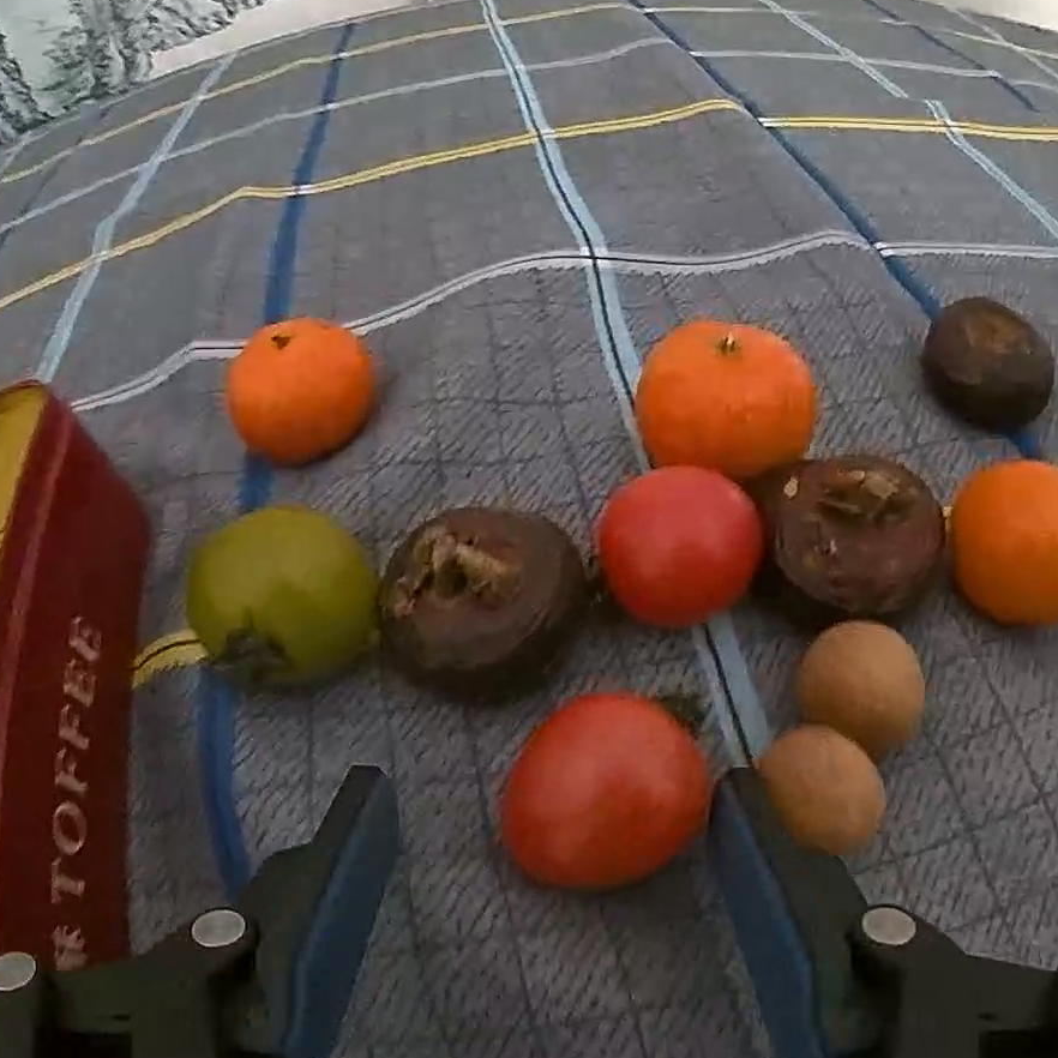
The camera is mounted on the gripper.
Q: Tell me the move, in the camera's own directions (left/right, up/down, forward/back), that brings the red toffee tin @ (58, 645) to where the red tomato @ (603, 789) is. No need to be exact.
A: Right 11 cm, down 2 cm, back 2 cm.
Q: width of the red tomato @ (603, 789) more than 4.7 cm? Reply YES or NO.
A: NO.
